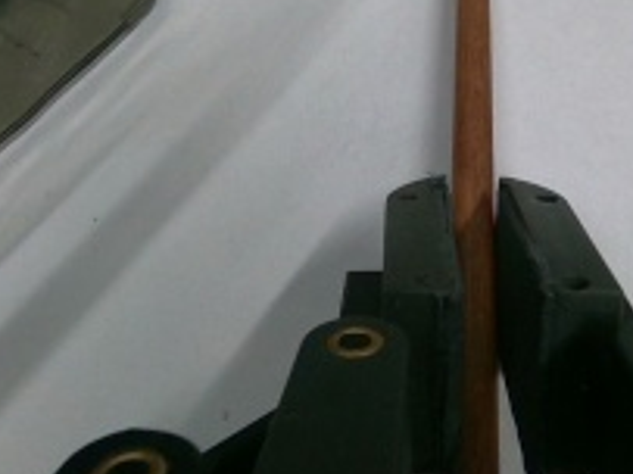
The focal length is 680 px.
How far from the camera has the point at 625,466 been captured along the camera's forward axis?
65 millimetres

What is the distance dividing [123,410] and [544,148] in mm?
83

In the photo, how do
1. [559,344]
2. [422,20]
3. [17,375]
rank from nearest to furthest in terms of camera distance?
[559,344]
[17,375]
[422,20]

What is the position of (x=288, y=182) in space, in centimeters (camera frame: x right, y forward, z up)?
(-0.4, 12.0, 1.0)

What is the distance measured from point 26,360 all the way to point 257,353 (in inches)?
1.36

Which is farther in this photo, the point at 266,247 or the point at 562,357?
the point at 266,247

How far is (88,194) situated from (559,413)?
84 millimetres

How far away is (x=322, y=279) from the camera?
0.114m

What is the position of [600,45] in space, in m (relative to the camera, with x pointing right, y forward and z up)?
(0.057, 0.128, 0.039)

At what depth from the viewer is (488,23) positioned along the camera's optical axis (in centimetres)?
12.7

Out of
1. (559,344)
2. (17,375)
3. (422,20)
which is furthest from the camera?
(422,20)

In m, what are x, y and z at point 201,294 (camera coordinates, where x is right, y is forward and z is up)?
(-0.018, 0.114, -0.009)

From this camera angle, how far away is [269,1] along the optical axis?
0.134 m

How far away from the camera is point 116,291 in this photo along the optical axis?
4.50 inches

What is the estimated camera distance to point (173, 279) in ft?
0.376

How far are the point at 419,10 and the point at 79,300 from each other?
8.2cm

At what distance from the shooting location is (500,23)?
0.131 m

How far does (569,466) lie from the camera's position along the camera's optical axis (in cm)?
7.5

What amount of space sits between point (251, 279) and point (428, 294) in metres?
0.047

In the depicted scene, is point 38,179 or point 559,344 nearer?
point 559,344

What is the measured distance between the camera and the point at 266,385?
10.8 centimetres

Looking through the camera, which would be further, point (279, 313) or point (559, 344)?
point (279, 313)

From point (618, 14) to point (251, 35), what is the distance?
0.247 feet
